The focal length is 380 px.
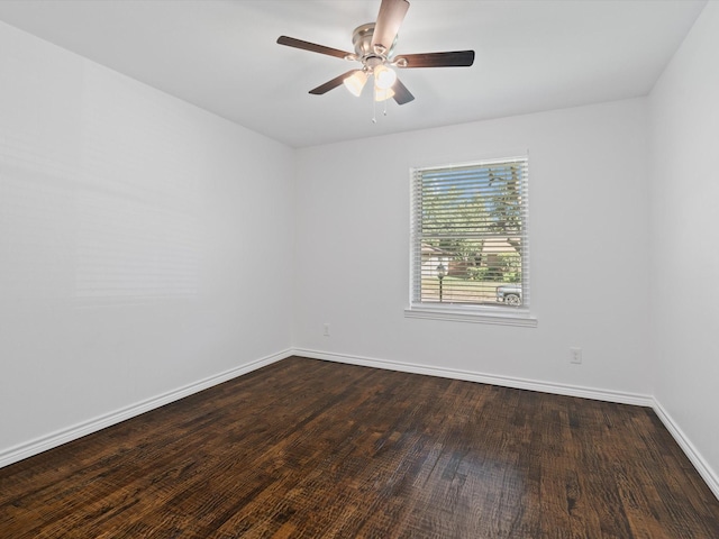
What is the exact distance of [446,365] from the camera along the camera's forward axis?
373 centimetres

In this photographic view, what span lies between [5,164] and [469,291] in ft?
11.6

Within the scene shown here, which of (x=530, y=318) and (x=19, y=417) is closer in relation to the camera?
(x=19, y=417)

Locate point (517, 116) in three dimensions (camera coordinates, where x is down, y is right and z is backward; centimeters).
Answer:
(-139, 143, -343)

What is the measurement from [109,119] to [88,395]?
190cm

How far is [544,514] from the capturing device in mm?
1723

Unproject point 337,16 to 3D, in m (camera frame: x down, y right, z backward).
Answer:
(-1.35, -0.12, -2.02)

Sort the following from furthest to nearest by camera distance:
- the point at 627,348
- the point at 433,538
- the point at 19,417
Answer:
the point at 627,348 > the point at 19,417 > the point at 433,538

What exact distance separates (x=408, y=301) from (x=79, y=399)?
2.80 m

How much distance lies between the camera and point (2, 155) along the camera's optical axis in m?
2.12

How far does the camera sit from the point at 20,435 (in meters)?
2.19

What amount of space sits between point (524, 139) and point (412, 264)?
1.55m

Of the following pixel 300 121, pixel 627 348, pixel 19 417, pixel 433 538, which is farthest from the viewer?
pixel 300 121

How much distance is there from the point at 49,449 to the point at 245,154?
283cm

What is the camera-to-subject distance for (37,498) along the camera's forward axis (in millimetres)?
1812

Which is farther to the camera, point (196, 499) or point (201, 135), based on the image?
point (201, 135)

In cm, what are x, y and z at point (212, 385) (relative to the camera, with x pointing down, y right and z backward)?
(106, -134, -345)

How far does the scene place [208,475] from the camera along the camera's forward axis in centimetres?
202

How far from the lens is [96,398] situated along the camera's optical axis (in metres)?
2.56

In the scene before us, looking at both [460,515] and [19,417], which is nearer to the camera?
[460,515]

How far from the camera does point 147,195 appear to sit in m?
2.91

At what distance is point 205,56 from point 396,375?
3.11 meters

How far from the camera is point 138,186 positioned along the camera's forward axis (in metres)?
2.84
